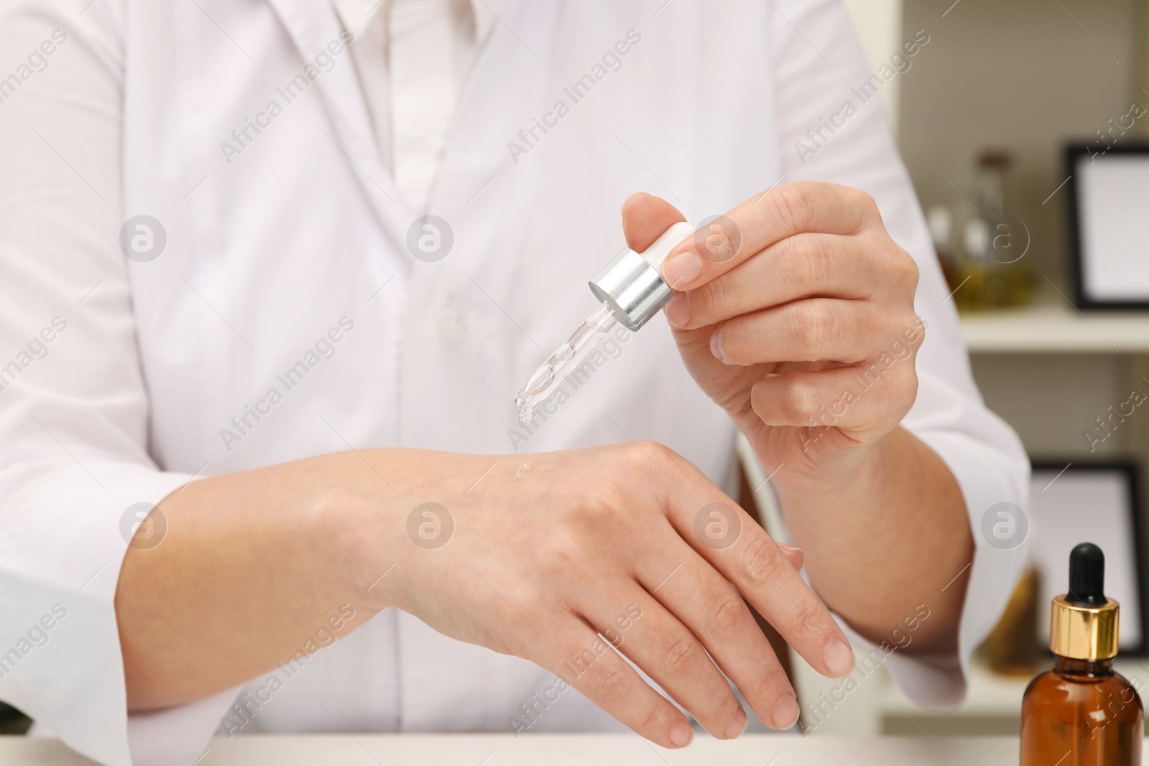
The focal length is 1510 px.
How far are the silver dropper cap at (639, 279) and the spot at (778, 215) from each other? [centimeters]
approximately 5.1 centimeters
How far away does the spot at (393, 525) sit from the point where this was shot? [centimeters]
approximately 48.3 centimeters
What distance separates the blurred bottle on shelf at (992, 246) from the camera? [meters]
approximately 0.984 meters
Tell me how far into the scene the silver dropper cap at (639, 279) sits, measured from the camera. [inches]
approximately 18.2 inches
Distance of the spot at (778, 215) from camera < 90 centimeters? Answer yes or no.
yes
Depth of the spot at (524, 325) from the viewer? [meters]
approximately 0.627 meters
